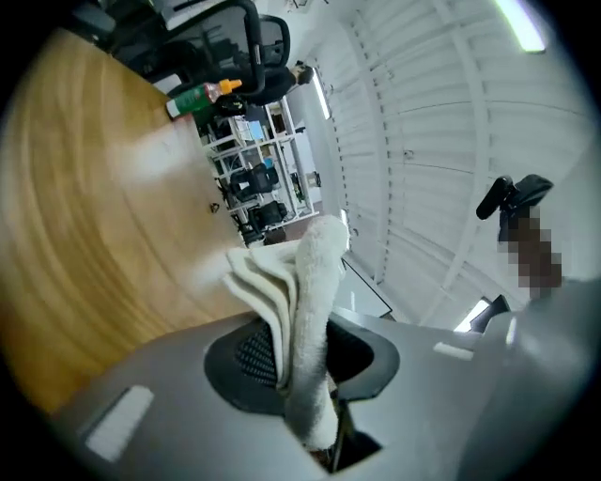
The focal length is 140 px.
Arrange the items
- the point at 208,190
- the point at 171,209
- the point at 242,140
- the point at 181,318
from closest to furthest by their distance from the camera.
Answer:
1. the point at 181,318
2. the point at 171,209
3. the point at 208,190
4. the point at 242,140

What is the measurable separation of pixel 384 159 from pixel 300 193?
2.121m

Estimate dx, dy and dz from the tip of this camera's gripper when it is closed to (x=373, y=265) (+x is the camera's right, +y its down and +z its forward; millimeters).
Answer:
(2039, 707, 3561)

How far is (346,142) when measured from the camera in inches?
110.90

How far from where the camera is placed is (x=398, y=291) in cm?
284.1

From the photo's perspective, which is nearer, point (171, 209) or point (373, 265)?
point (171, 209)

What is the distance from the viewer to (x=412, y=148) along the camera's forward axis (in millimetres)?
1490

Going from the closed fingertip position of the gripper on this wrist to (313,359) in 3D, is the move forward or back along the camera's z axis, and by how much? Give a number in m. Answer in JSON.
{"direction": "back", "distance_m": 0.033}

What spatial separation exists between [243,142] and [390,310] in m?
3.396

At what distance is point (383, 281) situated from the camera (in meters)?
3.396

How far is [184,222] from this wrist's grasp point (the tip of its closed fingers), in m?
0.269

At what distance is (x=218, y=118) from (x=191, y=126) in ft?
6.268

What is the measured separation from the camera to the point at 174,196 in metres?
0.207

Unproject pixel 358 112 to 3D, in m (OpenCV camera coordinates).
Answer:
(1.109, -2.401, 2.058)

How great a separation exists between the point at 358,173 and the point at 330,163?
3.358 ft

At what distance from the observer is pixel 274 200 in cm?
309.5

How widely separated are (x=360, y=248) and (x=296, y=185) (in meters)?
2.608

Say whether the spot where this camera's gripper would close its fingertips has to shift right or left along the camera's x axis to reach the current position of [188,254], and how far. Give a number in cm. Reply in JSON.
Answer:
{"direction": "left", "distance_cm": 20.8}

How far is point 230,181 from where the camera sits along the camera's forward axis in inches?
85.07

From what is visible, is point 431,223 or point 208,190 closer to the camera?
point 208,190

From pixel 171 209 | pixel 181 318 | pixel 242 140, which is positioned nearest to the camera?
pixel 181 318

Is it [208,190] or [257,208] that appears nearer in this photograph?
[208,190]

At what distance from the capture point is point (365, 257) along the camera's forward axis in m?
3.953

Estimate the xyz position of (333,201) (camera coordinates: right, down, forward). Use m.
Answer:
(1.044, -1.134, 4.232)

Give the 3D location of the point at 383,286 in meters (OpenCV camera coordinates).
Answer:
(2.184, 1.252, 3.294)

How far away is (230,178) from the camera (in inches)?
85.44

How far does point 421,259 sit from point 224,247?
288.9 centimetres
